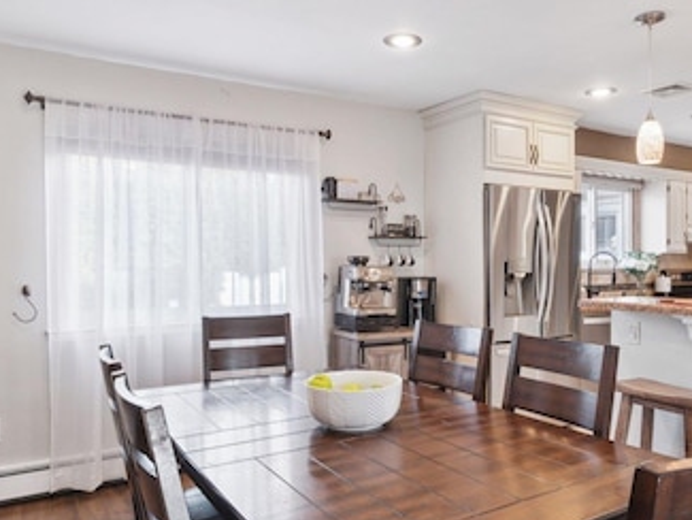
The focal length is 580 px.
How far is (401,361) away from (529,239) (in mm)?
1265

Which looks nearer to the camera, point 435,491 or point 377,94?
point 435,491

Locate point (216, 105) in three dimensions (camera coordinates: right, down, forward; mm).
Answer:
(-797, -963, 3731)

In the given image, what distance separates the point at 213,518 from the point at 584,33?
2.74m

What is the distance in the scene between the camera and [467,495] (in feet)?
3.99

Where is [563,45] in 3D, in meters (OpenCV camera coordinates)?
(1.17, -1.14, 3.07)

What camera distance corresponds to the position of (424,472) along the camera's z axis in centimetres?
136

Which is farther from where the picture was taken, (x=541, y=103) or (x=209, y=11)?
(x=541, y=103)

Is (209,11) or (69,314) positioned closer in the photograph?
(209,11)

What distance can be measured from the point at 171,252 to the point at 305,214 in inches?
35.1

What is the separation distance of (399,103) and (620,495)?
11.4ft

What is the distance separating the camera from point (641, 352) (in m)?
2.75

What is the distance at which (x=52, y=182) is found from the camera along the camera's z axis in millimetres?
3265

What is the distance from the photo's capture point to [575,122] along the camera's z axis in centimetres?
449

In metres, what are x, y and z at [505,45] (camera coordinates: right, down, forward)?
(0.87, -1.15, 3.11)

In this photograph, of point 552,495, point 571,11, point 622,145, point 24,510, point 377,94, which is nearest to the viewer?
point 552,495

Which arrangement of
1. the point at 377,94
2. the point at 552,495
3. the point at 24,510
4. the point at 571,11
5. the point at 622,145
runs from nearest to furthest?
the point at 552,495
the point at 571,11
the point at 24,510
the point at 377,94
the point at 622,145

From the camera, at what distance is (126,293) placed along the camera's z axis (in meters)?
3.41

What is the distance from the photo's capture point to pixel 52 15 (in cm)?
287

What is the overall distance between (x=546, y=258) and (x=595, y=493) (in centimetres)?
311

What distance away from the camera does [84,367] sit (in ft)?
11.0

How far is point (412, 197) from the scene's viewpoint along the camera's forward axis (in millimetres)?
4435

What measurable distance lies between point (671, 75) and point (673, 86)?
0.78ft
